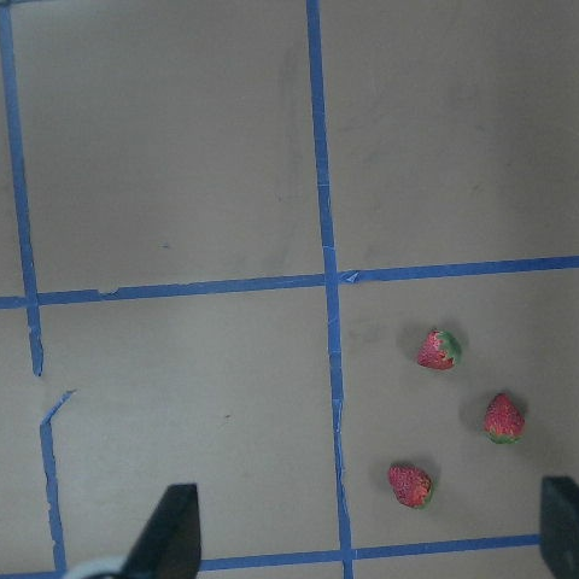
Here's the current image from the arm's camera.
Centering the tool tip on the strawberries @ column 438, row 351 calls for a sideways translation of 75mm right.
